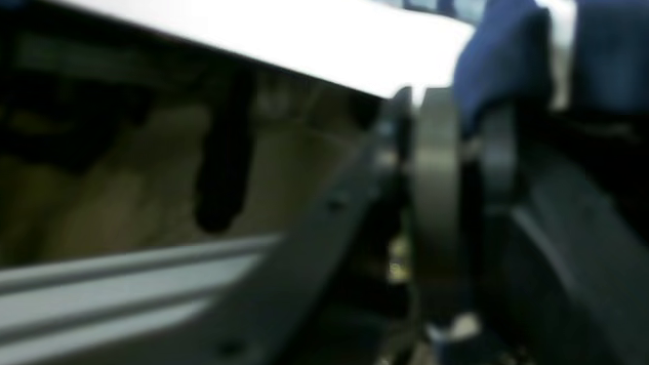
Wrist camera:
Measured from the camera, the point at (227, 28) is 34 centimetres away.
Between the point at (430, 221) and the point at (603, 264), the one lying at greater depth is the point at (430, 221).
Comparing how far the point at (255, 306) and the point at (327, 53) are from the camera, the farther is the point at (327, 53).
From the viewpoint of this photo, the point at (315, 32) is 29 centimetres away.
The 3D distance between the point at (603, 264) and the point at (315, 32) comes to 25 centimetres.
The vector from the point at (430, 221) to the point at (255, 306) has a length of 4 centimetres.
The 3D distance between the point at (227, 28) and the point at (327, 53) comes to 8 centimetres.
